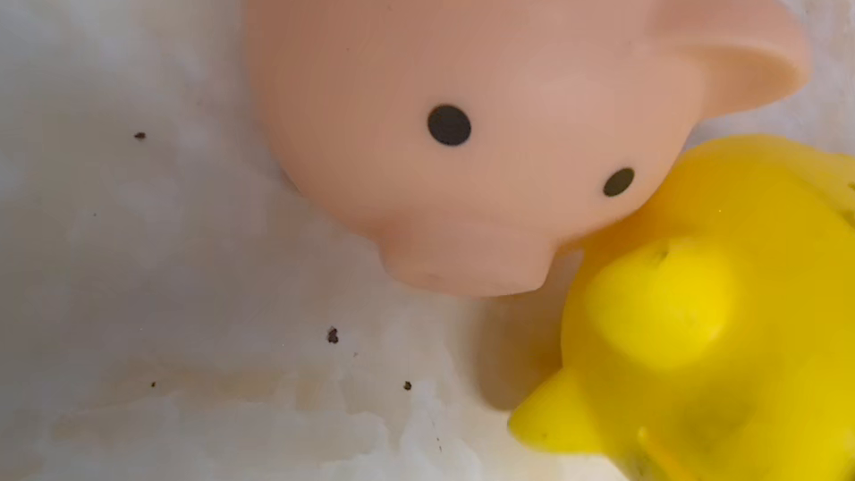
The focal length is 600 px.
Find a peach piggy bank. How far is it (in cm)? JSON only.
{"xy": [496, 34], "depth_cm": 9.9}
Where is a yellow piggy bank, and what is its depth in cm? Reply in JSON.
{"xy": [789, 347], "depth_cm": 12.6}
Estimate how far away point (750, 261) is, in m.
0.13
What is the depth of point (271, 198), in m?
0.16
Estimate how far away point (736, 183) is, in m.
0.14
